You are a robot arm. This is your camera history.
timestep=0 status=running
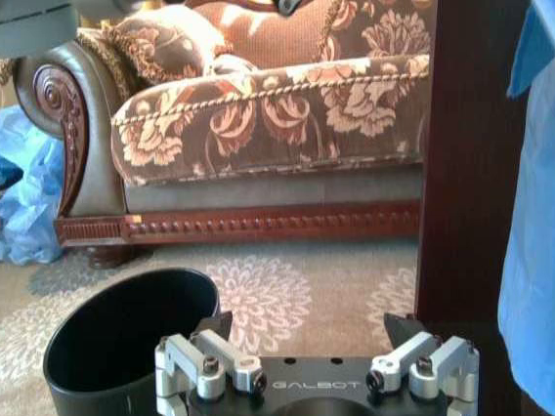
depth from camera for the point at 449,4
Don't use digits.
fifty-two centimetres
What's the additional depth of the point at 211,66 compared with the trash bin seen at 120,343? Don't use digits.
eighty-two centimetres
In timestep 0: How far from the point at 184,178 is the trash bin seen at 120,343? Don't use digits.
fifty centimetres
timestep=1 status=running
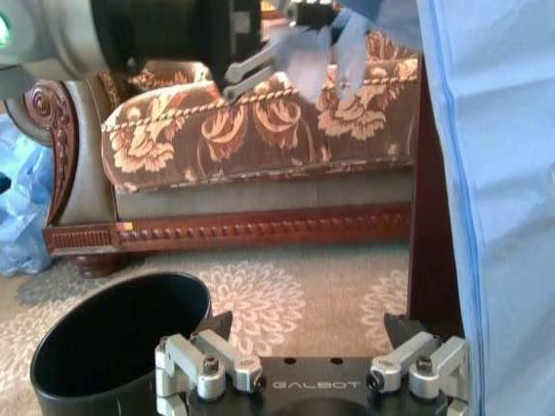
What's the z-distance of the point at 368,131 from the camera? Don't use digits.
eighty-six centimetres
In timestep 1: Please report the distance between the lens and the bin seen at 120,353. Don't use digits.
fifty-two centimetres
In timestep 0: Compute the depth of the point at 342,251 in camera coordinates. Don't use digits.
one hundred nine centimetres
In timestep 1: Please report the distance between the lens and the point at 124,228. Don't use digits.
one hundred eight centimetres
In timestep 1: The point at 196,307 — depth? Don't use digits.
fifty-three centimetres
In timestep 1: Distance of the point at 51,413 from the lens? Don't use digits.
thirty-four centimetres
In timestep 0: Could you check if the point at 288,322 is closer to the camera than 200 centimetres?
yes
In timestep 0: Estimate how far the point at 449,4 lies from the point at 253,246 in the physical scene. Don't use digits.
eighty-four centimetres
